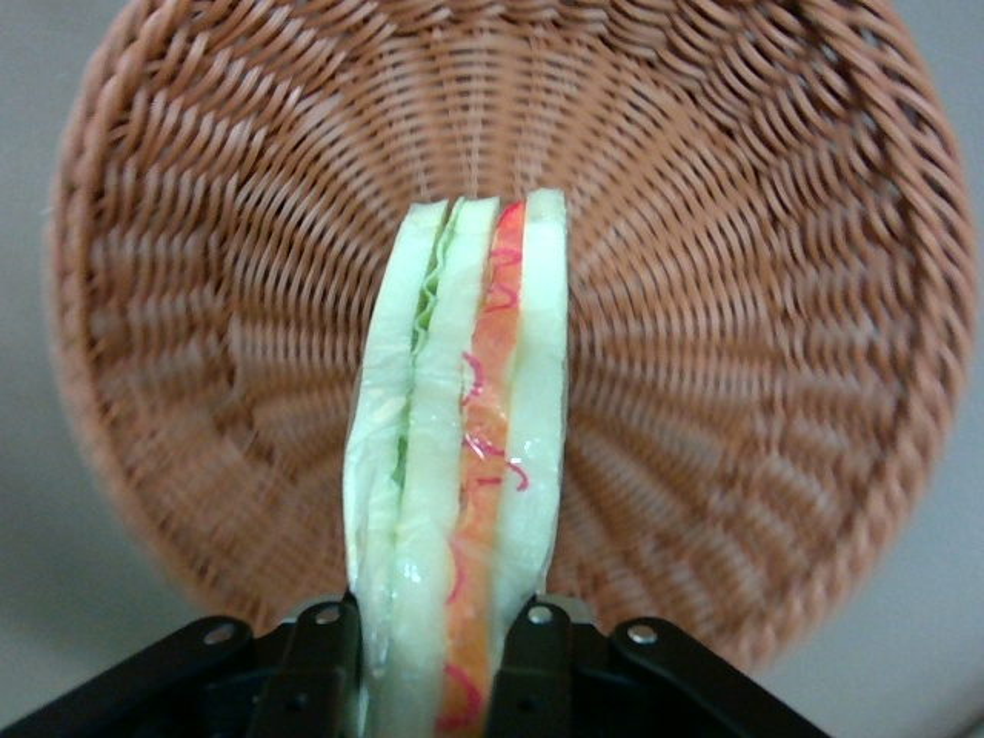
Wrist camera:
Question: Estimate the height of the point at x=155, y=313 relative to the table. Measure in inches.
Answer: 1.3 inches

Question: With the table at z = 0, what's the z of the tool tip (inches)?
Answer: 3.8 inches

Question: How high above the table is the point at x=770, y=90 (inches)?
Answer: 1.3 inches

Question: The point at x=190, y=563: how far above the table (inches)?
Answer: 2.0 inches

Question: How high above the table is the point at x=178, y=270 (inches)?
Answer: 1.0 inches

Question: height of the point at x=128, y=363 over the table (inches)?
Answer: 1.6 inches

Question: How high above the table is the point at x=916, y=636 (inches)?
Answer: 0.0 inches

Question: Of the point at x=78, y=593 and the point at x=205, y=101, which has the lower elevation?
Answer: the point at x=78, y=593

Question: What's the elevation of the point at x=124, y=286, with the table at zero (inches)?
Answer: 1.6 inches

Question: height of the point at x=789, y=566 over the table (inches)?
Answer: 1.9 inches

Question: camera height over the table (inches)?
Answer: 9.4 inches

